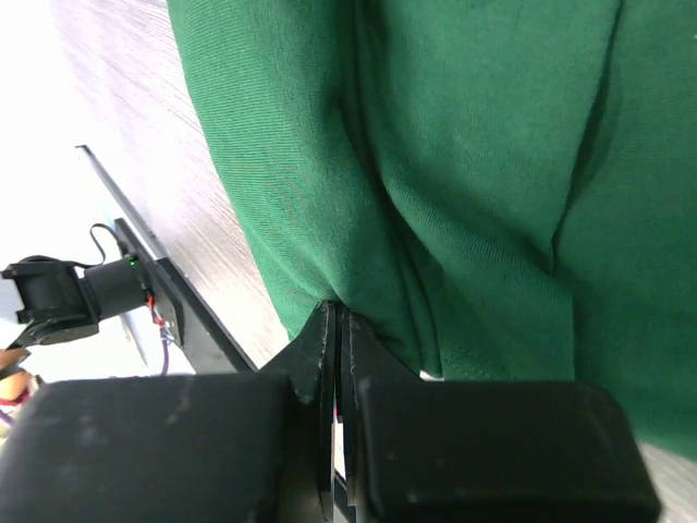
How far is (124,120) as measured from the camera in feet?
1.328

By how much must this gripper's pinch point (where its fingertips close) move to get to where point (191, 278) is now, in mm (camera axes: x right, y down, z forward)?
(-145, -2, 247)

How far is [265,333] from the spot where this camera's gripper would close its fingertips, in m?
0.161

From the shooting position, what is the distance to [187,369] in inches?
20.47

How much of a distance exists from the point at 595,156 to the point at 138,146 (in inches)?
15.82

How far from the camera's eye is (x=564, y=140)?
0.090 meters

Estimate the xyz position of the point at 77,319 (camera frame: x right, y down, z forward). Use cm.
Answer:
(-28.7, 6.2, 44.6)

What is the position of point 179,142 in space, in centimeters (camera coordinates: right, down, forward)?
(-12.5, -8.7, 31.0)

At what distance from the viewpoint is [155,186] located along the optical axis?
39.4cm

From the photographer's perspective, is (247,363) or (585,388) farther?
(247,363)

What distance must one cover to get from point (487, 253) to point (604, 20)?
0.054 metres

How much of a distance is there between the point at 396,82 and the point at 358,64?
0.044ft

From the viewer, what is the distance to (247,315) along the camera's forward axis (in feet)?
1.024

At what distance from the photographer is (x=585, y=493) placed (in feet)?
0.097

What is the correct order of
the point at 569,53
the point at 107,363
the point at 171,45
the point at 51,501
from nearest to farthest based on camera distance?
1. the point at 51,501
2. the point at 569,53
3. the point at 171,45
4. the point at 107,363

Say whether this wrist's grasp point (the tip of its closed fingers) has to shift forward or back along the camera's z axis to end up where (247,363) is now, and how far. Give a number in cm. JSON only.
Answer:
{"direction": "forward", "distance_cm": 22.0}

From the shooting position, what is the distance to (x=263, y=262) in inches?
6.55

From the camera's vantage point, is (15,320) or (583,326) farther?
(15,320)

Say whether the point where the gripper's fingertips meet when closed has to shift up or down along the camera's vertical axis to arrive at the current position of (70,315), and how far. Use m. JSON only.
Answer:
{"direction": "down", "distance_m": 0.038}

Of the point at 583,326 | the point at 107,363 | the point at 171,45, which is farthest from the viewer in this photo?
the point at 107,363

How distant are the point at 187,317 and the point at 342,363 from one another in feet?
1.230

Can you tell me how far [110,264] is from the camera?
493mm

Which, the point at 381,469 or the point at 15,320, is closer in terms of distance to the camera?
the point at 381,469

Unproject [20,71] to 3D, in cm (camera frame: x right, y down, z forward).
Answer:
(-44.2, -25.4, 56.6)

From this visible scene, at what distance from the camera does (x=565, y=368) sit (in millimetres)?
104

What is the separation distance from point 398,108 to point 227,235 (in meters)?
0.201

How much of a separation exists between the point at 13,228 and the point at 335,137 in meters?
0.767
